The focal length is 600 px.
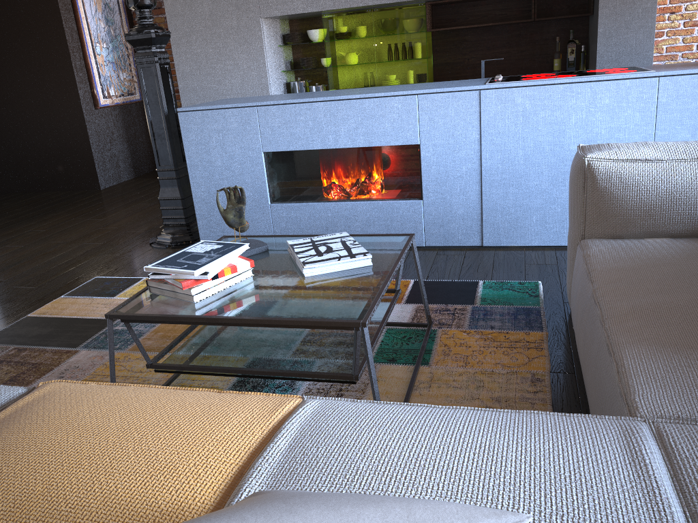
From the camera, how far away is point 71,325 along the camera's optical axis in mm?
2706

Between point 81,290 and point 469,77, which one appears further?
point 469,77

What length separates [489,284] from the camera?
272 centimetres

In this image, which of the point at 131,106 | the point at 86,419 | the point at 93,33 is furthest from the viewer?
the point at 131,106

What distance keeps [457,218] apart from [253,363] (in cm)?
173

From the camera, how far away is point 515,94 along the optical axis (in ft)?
9.59

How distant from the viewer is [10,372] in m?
2.31

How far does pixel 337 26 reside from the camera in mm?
5578

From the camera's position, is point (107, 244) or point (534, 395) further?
point (107, 244)

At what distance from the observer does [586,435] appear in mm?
1036

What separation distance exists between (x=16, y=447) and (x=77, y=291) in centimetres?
218

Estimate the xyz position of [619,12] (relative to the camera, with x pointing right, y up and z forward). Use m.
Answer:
(2.09, 1.96, 4.68)

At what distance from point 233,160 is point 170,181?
1.92 ft

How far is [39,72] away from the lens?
5703 millimetres

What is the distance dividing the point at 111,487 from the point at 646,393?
0.99 metres

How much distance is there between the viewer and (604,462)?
3.10ft

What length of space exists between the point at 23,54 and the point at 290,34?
2510 millimetres

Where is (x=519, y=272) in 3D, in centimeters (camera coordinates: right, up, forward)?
(81, -3, 286)

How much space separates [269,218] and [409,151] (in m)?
0.90

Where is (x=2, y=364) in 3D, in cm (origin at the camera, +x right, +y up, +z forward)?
(-137, -39, 238)

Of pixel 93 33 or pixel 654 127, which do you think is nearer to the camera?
pixel 654 127

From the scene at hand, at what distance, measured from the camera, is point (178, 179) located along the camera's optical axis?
12.4 feet

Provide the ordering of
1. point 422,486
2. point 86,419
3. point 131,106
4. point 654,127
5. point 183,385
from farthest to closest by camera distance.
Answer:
1. point 131,106
2. point 654,127
3. point 183,385
4. point 86,419
5. point 422,486
